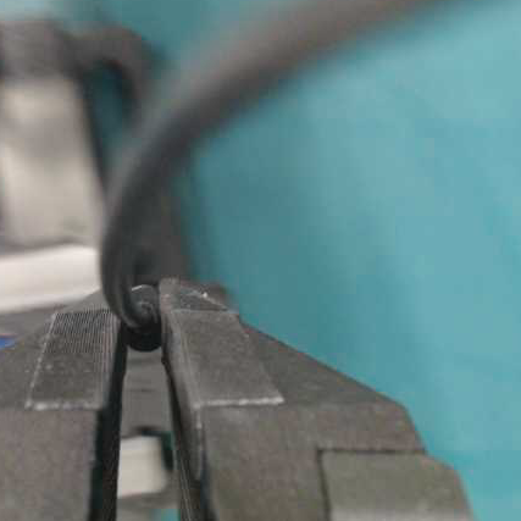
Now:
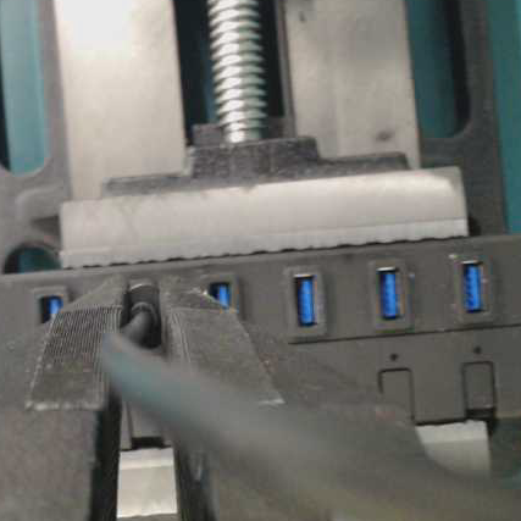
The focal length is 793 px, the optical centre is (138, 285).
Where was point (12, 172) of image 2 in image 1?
out of view
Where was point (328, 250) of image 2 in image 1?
[21, 313]
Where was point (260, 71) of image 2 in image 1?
out of view
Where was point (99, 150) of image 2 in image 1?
out of view
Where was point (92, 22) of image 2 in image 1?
out of view
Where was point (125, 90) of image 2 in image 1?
out of view
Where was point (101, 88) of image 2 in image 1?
out of view
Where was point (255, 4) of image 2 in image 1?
out of view
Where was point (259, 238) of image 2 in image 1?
out of view
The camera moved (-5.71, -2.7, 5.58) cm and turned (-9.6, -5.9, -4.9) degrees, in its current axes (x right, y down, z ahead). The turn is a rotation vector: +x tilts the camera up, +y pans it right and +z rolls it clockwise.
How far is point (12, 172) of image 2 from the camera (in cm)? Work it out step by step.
Match in image 1: out of view, so can't triangulate
Depth by eye ≈ 25.1 cm
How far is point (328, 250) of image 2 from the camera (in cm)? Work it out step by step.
Match in image 1: (21, 313)
Lens distortion: small
Without the rotation = (21, 313) rotated by (9.6, 5.9, 4.9) degrees = (107, 173)
Disparity in x = 107 − 328 = -221 px
Pixels from centre = 107 − 138 = -31 px
Depth = (focal length × move right − pixels from centre × move ahead) / disparity = (793 × (-5.71) − (-31) × 5.58) / (-221) = (-4528.03 − (-172.98)) / (-221) = -4355.05 / (-221) = 19.7 cm
